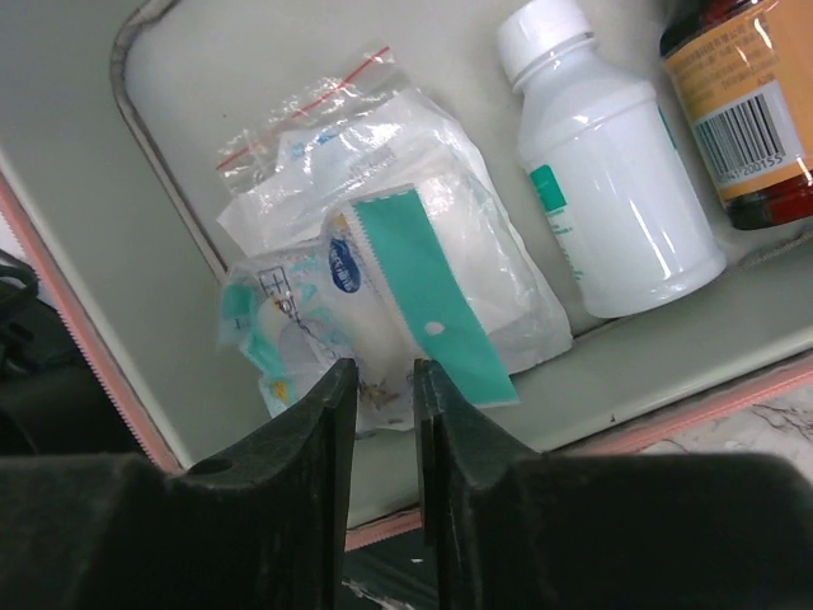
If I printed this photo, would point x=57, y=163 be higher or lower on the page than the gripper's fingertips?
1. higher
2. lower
1
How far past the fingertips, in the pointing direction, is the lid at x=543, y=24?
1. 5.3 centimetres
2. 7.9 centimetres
2
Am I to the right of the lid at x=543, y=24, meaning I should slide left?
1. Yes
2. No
2
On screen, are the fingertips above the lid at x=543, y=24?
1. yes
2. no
2
